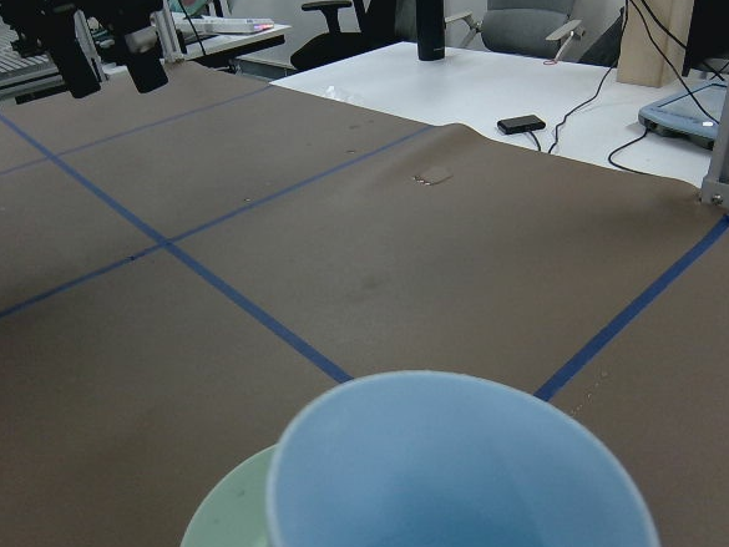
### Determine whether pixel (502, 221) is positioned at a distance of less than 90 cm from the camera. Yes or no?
yes

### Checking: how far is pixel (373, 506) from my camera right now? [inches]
about 6.5 in

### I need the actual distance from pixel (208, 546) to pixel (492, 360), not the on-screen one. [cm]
about 21.4 cm

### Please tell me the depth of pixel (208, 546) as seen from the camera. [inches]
about 10.6 in

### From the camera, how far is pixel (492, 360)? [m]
about 0.394 m

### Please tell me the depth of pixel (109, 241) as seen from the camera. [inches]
about 24.1 in

